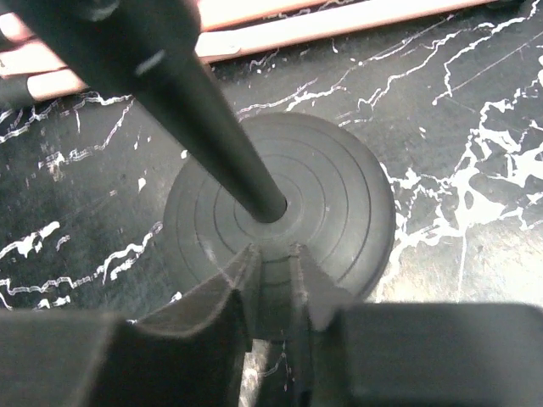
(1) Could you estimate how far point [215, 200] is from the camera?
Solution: 0.171 metres
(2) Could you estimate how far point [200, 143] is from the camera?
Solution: 0.085 metres
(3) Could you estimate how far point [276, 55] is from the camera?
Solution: 0.221 metres
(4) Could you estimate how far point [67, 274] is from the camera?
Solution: 0.200 metres
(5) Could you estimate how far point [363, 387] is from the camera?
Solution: 0.029 metres
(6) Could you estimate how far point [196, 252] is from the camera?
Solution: 0.166 metres
